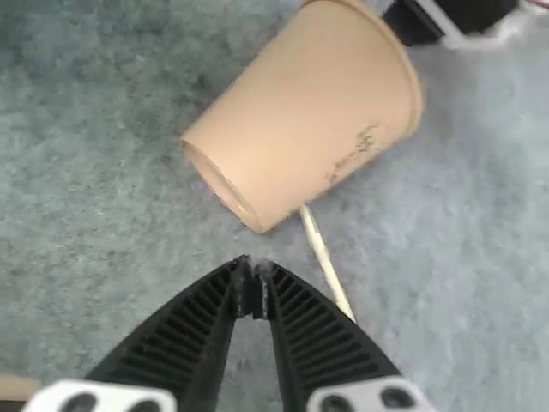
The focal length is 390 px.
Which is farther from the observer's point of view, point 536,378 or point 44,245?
point 536,378

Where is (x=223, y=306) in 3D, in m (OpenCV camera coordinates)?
(-0.013, 0.029, 0.110)

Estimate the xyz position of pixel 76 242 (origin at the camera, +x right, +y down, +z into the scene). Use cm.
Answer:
(-8.6, 1.7, 17.2)

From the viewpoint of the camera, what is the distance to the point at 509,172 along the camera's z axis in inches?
11.32

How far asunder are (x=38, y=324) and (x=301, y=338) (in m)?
0.13

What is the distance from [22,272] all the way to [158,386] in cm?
11.8

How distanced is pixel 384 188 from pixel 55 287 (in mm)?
182

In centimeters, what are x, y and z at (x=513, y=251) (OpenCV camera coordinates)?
(17.8, 3.6, 28.6)

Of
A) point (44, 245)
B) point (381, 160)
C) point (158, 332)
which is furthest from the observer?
point (381, 160)

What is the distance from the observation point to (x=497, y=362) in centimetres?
27.7

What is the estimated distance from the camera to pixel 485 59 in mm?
281

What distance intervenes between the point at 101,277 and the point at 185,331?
0.317ft

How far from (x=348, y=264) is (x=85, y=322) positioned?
138mm

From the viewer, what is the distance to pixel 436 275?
25.3 centimetres

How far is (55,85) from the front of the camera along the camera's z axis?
168 millimetres

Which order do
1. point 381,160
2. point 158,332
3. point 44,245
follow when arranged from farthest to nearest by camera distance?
point 381,160 > point 44,245 > point 158,332

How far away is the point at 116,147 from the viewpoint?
0.586ft

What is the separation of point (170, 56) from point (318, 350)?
15.5 cm

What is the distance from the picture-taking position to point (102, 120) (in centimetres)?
17.6

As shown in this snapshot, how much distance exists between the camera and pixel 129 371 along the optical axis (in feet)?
0.27

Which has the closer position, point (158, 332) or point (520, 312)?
point (158, 332)

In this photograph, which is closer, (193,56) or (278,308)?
(278,308)

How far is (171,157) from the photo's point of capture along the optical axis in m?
0.19
